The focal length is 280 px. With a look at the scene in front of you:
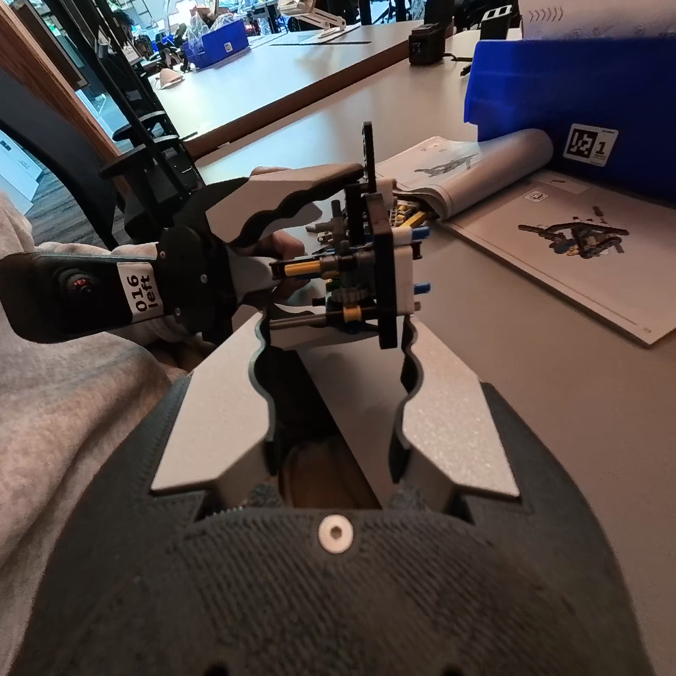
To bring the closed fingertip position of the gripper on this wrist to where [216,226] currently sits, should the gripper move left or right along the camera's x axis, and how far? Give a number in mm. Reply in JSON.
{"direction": "left", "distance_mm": 75}

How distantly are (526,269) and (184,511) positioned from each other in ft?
0.874

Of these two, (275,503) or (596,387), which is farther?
(596,387)

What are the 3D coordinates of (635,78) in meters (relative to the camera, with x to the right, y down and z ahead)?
(0.222, -0.193, 0.211)

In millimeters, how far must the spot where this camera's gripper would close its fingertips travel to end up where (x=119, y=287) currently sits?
137

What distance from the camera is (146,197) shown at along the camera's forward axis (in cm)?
86.0

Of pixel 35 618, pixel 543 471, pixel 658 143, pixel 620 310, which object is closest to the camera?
pixel 35 618

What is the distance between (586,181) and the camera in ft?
0.905

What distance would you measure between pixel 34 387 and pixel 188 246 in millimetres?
108

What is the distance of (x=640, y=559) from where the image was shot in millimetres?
125

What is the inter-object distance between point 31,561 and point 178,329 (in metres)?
0.200

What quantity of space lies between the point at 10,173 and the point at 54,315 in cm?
547.7

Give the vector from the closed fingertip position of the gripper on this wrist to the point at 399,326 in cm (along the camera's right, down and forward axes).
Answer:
(5.0, 0.5, 8.0)

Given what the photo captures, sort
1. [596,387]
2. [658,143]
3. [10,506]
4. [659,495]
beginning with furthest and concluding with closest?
[658,143]
[596,387]
[659,495]
[10,506]

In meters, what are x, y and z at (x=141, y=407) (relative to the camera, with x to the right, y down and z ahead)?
(-0.118, 0.042, 0.170)

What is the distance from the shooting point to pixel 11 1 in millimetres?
1336

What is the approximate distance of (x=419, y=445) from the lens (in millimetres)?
70

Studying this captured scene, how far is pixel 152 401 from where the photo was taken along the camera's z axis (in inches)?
7.04

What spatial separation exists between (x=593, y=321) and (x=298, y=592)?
240 mm

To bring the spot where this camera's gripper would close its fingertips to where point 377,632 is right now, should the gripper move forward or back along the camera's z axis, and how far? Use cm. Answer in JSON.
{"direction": "back", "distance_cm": 11.3}

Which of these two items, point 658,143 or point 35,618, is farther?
point 658,143

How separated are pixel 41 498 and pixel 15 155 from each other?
235.26 inches

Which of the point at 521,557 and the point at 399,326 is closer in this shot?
the point at 521,557

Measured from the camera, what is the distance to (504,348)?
19.8 centimetres

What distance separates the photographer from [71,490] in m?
0.121

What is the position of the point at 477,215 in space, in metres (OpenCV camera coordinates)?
(0.139, -0.122, 0.282)

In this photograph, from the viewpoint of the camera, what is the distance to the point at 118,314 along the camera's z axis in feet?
0.563
